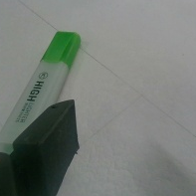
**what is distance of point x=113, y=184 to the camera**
5.2in

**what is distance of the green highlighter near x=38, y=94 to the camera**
6.5in

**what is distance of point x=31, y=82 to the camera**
6.8in

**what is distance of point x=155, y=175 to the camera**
5.2in

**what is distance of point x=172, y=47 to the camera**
7.8in

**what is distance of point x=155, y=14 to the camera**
9.1in

